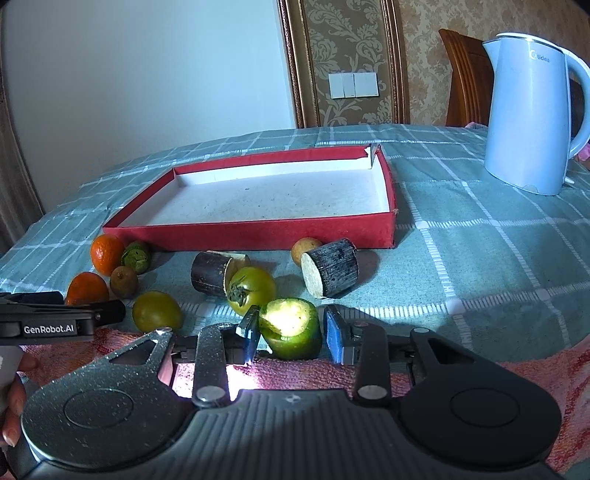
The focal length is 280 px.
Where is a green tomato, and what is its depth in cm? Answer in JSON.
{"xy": [253, 285], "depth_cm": 16.7}
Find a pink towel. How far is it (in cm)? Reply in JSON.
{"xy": [68, 357], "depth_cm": 13.9}
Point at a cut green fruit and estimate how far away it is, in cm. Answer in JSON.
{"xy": [287, 322], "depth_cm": 13.6}
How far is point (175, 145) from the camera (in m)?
0.920
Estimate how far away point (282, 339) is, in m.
0.135
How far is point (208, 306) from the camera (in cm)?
19.5
